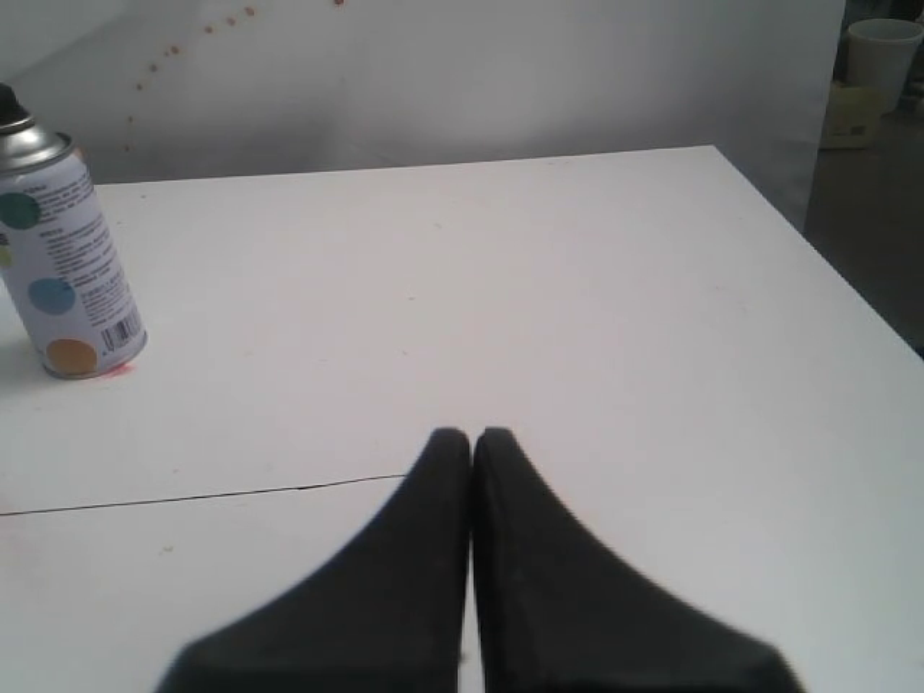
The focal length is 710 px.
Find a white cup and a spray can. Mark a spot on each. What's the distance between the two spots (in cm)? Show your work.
White cup: at (884, 44), depth: about 261.9 cm
Spray can: at (62, 273), depth: about 39.1 cm
Gap in the image plane: about 201.4 cm
Depth gap = 261.9 - 39.1 = 222.8 cm
Straight-line distance = sqrt(gap in the image plane^2 + depth gap^2) = sqrt(201.4^2 + 222.8^2) = 300.3 cm
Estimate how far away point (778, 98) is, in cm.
71.3
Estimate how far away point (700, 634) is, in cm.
6.4
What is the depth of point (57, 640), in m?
0.292
